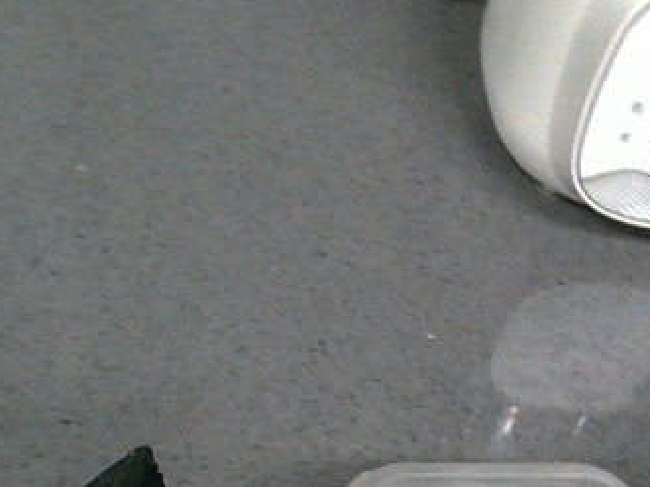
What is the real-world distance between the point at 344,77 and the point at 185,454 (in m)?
0.304

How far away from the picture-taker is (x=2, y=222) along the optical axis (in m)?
0.396

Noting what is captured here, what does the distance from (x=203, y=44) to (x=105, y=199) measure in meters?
0.173

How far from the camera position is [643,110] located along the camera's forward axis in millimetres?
364

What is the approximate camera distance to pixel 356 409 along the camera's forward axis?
1.079 feet

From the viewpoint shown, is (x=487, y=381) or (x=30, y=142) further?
(x=30, y=142)

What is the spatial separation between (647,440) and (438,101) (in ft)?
0.894

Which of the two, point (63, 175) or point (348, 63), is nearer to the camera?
point (63, 175)

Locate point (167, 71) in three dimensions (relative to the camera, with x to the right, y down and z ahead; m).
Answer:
(-0.097, -0.107, 0.516)

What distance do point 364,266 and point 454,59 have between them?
235mm

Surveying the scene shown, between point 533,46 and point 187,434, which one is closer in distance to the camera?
point 187,434

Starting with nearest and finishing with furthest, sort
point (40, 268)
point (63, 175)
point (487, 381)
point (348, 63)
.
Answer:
1. point (487, 381)
2. point (40, 268)
3. point (63, 175)
4. point (348, 63)

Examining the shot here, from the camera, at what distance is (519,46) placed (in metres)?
0.412

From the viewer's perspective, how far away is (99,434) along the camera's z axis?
0.310 meters

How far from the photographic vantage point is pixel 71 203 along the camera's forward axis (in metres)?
0.412

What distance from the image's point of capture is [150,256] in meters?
0.387

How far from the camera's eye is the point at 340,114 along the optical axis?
1.636ft

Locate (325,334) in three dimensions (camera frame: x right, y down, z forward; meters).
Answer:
(0.000, 0.042, 0.360)

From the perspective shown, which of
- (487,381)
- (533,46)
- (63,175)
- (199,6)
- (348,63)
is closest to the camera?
(487,381)

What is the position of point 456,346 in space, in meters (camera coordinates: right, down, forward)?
(0.062, 0.048, 0.362)

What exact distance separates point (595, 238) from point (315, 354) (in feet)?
0.606

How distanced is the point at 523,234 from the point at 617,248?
0.181ft

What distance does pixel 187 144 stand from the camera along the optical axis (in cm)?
46.0
